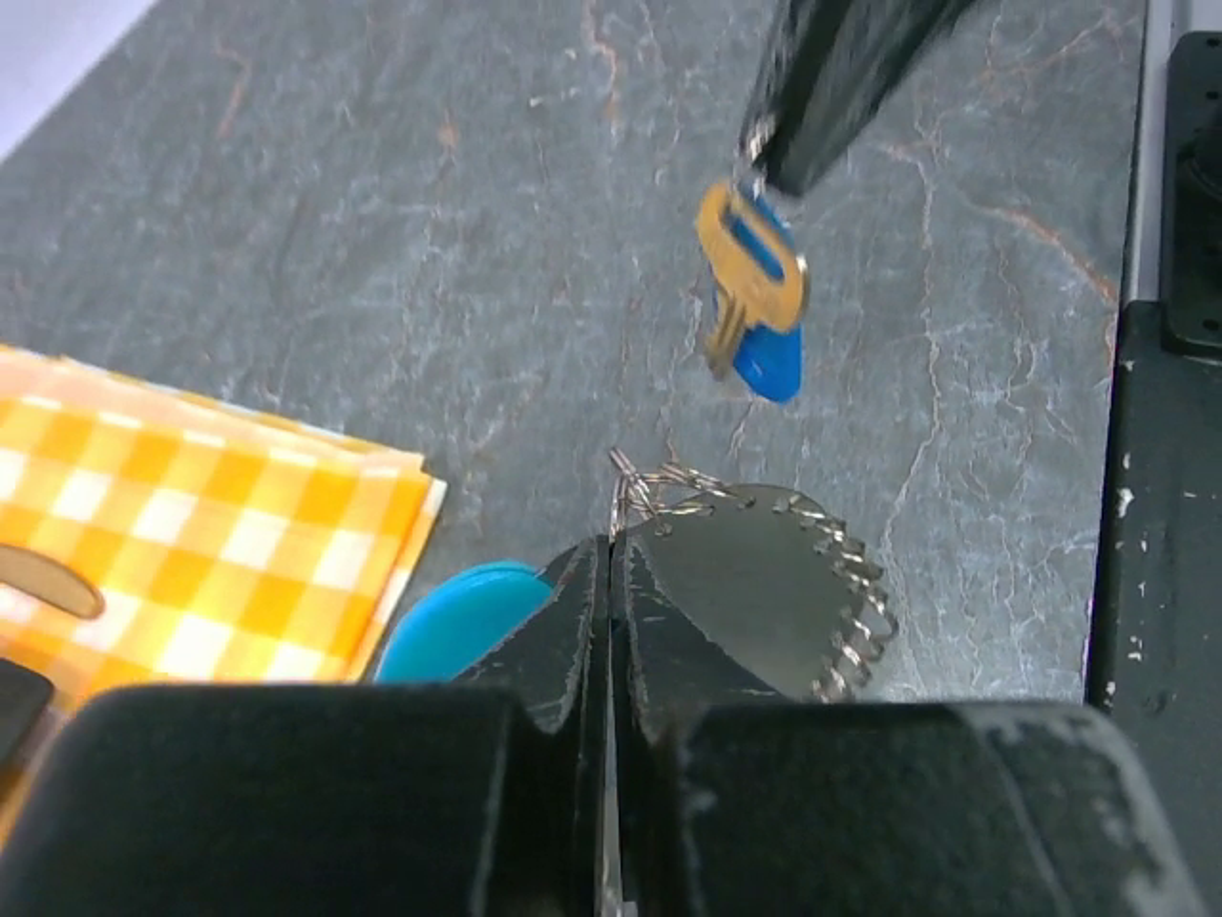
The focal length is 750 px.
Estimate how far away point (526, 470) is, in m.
0.329
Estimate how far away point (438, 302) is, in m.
0.385
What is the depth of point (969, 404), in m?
0.310
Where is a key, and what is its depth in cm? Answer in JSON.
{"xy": [757, 266], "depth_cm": 11.9}
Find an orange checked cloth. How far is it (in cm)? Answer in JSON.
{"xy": [249, 545], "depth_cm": 32.9}
